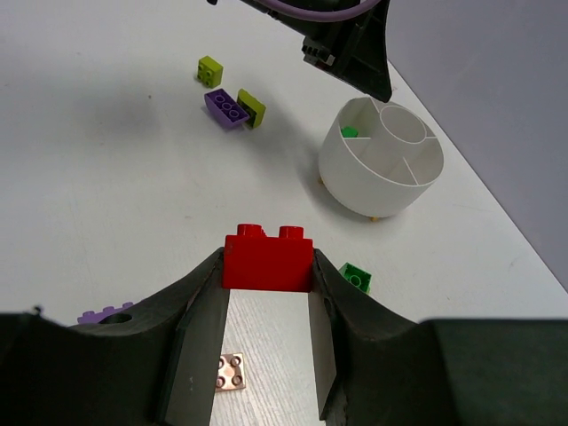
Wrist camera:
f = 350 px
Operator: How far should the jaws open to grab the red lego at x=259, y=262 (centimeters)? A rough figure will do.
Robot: 2 centimeters
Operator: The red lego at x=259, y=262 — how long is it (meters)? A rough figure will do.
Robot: 0.03 meters
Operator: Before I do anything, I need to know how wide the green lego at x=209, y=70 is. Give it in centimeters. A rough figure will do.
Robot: 4 centimeters
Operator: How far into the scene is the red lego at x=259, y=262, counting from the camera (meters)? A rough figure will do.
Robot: 0.13 meters
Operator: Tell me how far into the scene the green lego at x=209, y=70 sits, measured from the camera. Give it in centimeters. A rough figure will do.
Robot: 50 centimeters
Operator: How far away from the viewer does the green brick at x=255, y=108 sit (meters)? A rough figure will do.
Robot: 0.48 meters
